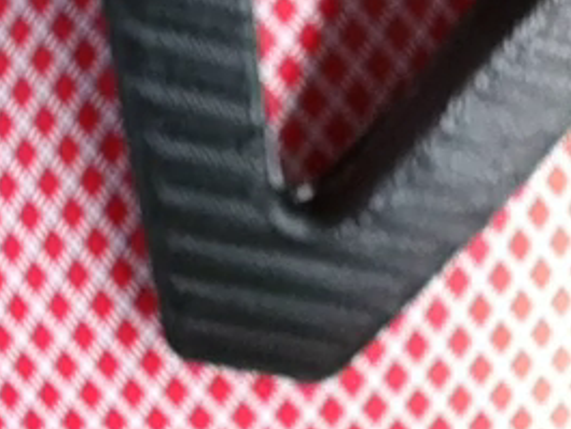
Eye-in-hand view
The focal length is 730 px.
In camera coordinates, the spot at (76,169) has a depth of 5.9 centimeters.
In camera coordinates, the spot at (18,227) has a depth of 5.9 centimeters.
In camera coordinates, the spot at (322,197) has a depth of 5.4 centimeters.
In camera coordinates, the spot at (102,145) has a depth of 5.9 centimeters.
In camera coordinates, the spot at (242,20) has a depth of 4.3 centimeters.
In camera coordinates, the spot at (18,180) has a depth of 5.9 centimeters.
